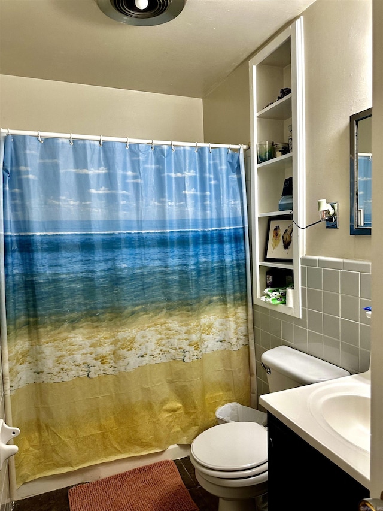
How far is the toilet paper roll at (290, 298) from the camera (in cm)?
186.2
